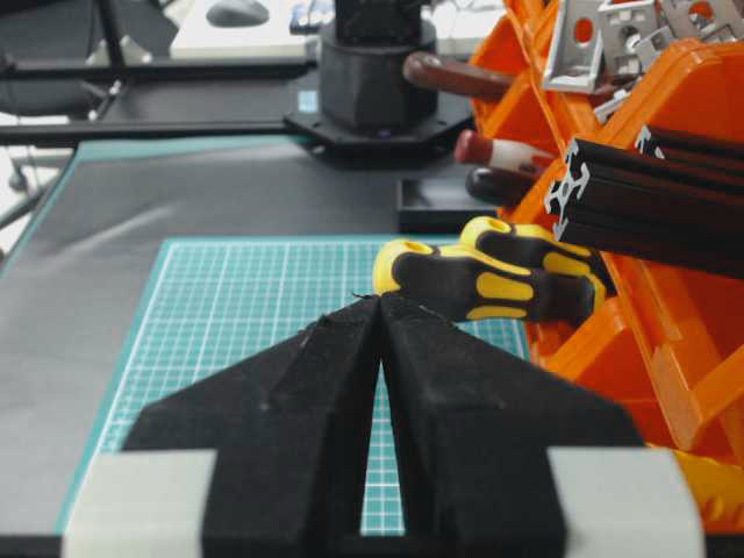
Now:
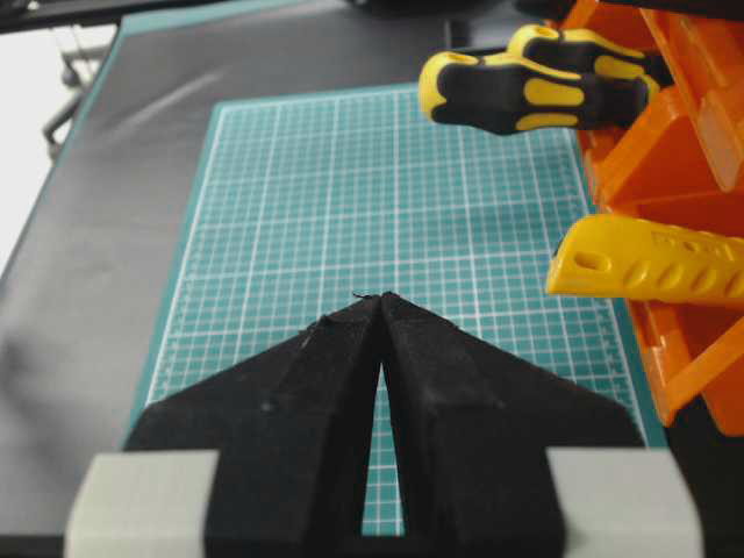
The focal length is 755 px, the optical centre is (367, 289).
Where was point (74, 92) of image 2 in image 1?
[21, 197]
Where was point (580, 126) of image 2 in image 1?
[528, 318]
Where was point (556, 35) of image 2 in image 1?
[507, 228]
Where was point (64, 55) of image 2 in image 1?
[14, 161]
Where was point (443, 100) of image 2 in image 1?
[396, 286]
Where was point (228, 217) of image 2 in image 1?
[165, 359]
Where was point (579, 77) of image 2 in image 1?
[529, 273]
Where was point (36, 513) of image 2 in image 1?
out of view
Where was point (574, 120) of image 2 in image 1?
[523, 313]
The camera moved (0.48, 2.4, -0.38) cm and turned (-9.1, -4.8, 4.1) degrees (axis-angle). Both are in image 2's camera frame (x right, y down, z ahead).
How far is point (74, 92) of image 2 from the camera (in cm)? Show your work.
Match in image 1: (21, 197)
Lens distortion: small
Without the rotation = (21, 197) rotated by (9.1, 4.8, -4.1) degrees = (76, 100)
Shift in y = 100 − 92 = 8 px, too small to triangulate
Depth by eye ≈ 208.8 cm
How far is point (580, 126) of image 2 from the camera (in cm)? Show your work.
Match in image 1: (528, 318)
Lens distortion: small
Without the rotation = (528, 318) rotated by (9.1, 4.8, -4.1) degrees = (594, 183)
Shift in y = 183 − 126 = 57 px
Pixels from centre = 183 − 289 = -106 px
Depth = (focal length × move down − pixels from centre × move ahead) ÷ shift = (755 × 2.4 − (-106) × (-0.38)) ÷ 57 = (1812 − 40.28) ÷ 57 = 1771.72 ÷ 57 = 31.1 cm
